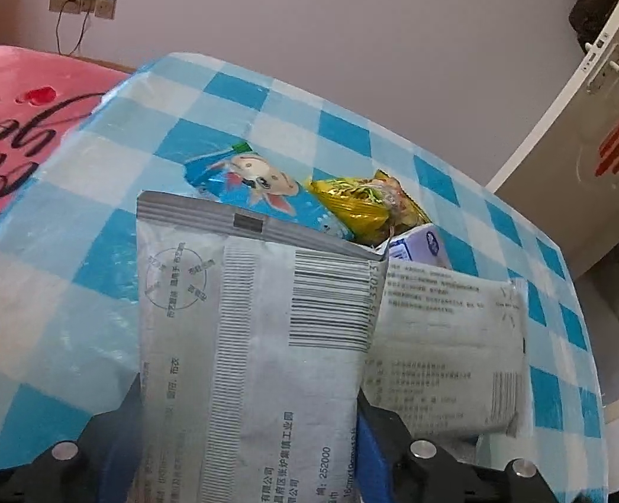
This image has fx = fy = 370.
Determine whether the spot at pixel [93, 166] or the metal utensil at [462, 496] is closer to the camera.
not in frame
Depth of the spot at pixel [400, 459] from the viewer?
around 7.3 cm
Estimate the camera's range to the grey packet at [250, 374].
around 9.1 cm
Can you see the tabletop? (Y/N)
Y
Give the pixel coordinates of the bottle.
not in frame
